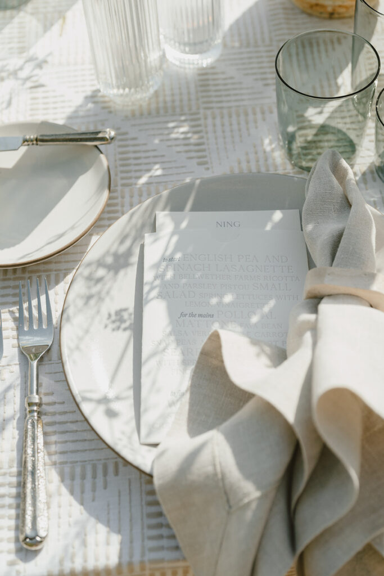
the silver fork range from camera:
58.9 cm.
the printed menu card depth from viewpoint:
62.4 cm.
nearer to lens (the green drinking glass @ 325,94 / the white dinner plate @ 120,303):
The white dinner plate.
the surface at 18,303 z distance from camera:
65.6 cm.
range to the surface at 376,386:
51.2 cm.
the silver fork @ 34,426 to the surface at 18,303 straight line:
10.6 cm.
